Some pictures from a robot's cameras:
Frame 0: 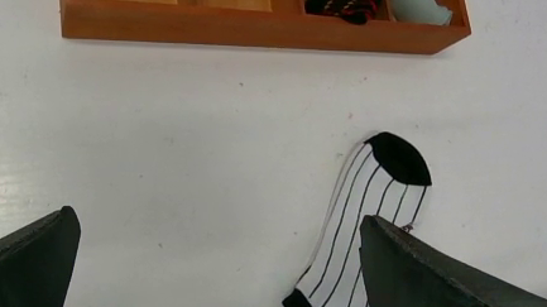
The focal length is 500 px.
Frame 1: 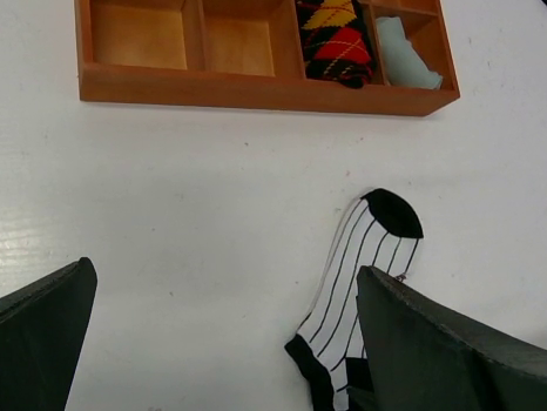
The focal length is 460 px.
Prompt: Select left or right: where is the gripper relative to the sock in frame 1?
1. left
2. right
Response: 1. left

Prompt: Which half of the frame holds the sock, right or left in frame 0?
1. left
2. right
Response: 2. right

